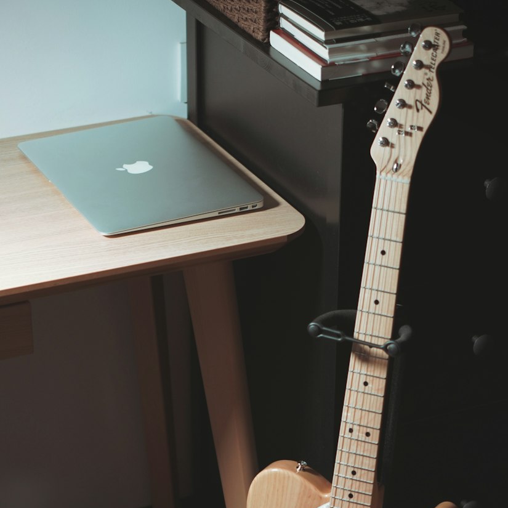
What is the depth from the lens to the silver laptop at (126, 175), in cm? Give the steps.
Edge pixels: (19, 147), (263, 204)
True size across the line of sight ≈ 33.7 cm
Size in pixels = √((263 - 19)² + (204 - 147)²) = 251 px
Focal length ≈ 1860 px
Depth = focal length · true size / size in pixels = 1860 · 33.7 / 251 = 249.7 cm
